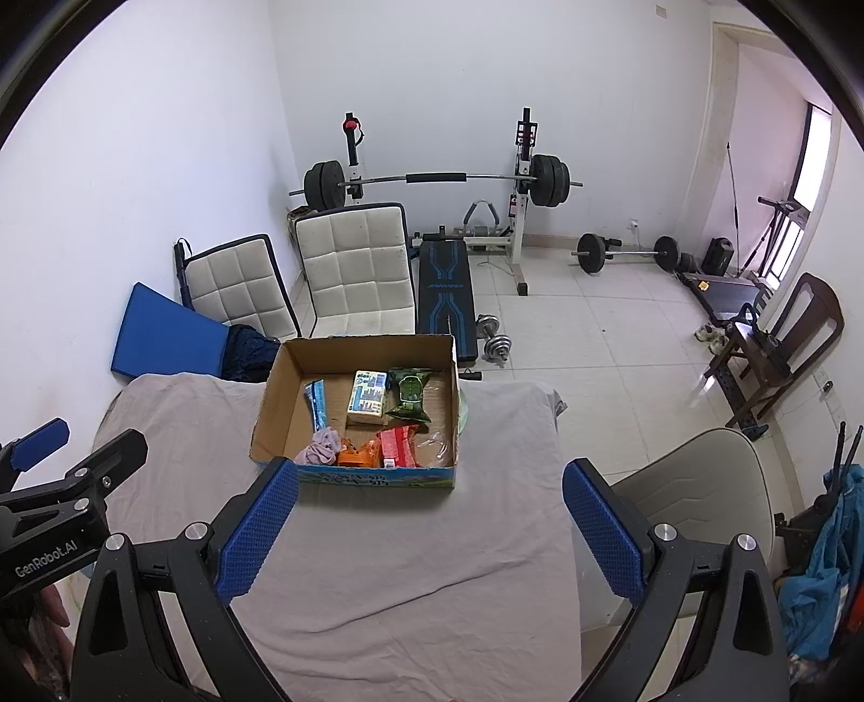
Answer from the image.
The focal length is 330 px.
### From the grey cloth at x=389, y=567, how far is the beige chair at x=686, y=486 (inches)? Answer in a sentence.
A straight line from the grey cloth at x=389, y=567 to the beige chair at x=686, y=486 would be 23.8 in long.

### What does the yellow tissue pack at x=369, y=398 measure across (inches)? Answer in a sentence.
The width across the yellow tissue pack at x=369, y=398 works out to 2.5 in.

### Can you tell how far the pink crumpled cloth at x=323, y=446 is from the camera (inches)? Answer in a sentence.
From the lens, the pink crumpled cloth at x=323, y=446 is about 20.4 in away.

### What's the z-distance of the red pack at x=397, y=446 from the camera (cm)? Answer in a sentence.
The estimated depth of the red pack at x=397, y=446 from the camera is 53.4 cm.

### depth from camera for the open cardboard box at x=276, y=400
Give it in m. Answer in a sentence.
The range from the camera to the open cardboard box at x=276, y=400 is 0.561 m.

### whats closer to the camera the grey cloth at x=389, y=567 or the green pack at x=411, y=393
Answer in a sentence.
Between the grey cloth at x=389, y=567 and the green pack at x=411, y=393, the one that comes first in depth is the grey cloth.

